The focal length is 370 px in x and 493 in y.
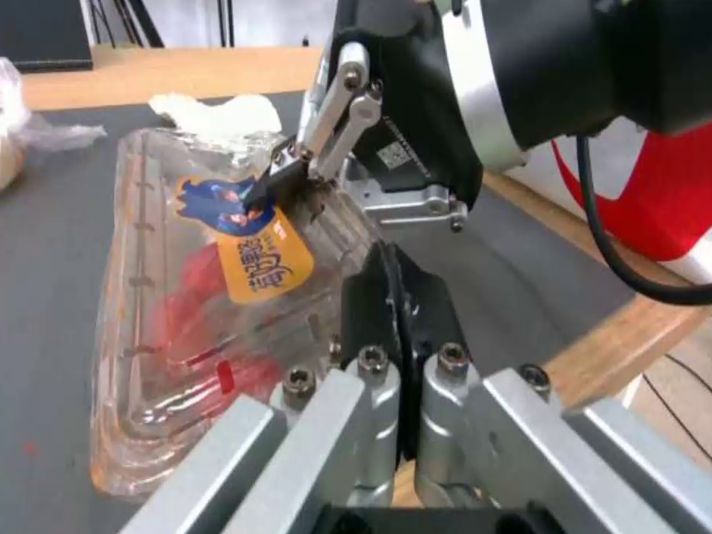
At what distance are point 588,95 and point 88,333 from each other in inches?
8.07

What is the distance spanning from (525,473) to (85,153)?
1.106 ft

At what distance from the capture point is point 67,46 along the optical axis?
0.463 meters

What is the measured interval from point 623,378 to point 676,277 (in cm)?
8.7

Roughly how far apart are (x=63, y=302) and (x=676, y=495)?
225mm

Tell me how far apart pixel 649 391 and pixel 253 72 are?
4.729 ft

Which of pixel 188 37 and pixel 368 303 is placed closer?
pixel 368 303

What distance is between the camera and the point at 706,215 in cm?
19.8

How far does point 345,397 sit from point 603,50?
10.0 cm

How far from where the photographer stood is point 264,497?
6.1 cm

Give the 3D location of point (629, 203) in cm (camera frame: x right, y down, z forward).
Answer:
(16.9, -2.9, 22.7)

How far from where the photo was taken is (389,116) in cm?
14.0

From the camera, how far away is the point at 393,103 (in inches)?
5.37

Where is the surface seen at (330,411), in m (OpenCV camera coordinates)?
(-0.005, 0.023, 0.077)

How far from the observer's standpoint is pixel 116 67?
0.497 m

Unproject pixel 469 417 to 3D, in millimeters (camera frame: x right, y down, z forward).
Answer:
(27, 27, 87)

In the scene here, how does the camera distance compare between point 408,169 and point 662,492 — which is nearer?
point 662,492

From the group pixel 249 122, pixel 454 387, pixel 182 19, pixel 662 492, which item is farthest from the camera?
pixel 182 19

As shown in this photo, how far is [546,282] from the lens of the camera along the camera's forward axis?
22.1 cm

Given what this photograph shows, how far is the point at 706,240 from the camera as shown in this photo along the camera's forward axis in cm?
20.2

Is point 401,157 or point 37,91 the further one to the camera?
point 37,91

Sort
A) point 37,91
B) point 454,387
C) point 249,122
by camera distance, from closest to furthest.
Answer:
point 454,387
point 249,122
point 37,91

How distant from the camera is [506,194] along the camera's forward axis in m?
0.298
